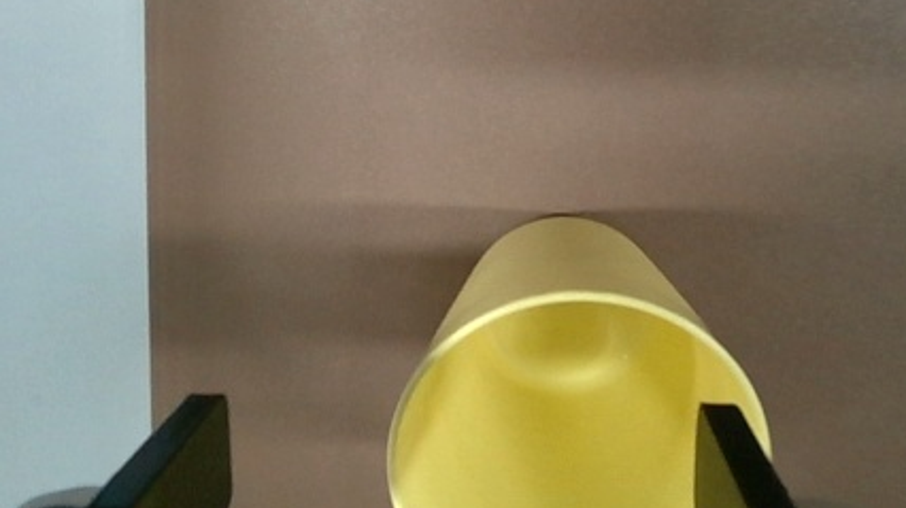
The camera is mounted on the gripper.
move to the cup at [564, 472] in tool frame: Right 0.023 meters / down 0.030 meters / forward 0.049 meters.
